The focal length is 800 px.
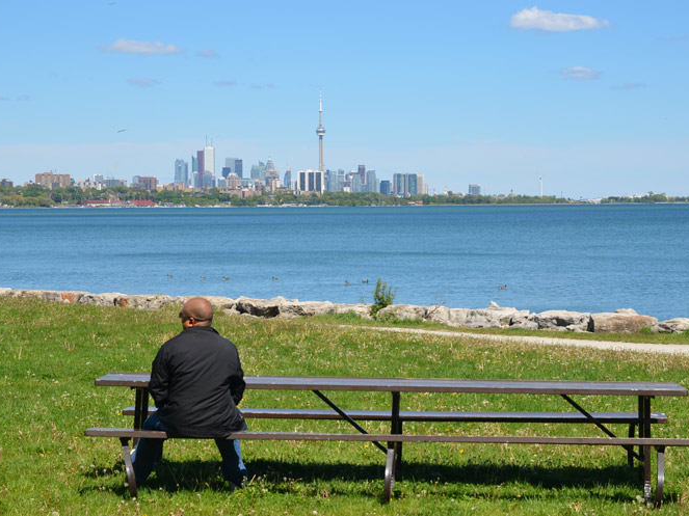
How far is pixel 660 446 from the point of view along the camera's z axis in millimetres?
7018

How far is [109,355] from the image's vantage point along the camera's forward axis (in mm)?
13077

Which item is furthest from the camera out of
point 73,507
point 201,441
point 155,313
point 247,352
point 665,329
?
point 665,329

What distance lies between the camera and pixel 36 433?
29.0 ft

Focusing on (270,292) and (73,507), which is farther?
(270,292)

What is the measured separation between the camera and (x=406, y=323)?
24.5m

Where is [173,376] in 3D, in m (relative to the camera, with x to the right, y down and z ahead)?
(-1.47, 1.02, 6.87)

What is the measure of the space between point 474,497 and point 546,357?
25.9 ft

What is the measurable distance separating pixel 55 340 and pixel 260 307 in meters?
11.3

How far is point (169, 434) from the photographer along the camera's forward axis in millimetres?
6922

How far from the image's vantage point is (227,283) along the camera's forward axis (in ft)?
178

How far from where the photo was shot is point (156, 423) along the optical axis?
7.18 meters

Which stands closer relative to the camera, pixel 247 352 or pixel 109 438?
pixel 109 438

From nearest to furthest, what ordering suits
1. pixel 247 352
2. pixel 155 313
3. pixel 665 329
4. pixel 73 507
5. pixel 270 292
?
pixel 73 507, pixel 247 352, pixel 155 313, pixel 665 329, pixel 270 292

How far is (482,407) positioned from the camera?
10.4 metres

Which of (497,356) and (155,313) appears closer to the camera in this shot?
(497,356)

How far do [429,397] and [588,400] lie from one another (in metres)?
2.22

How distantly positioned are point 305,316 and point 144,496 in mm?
19192

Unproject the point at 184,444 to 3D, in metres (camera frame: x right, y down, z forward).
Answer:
(-1.74, 2.04, 8.70)

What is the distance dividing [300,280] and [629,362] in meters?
42.6

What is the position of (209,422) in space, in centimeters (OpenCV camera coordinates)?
(-116, 141, 687)

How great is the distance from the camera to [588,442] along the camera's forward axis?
693 centimetres

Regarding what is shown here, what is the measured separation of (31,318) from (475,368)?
9271mm
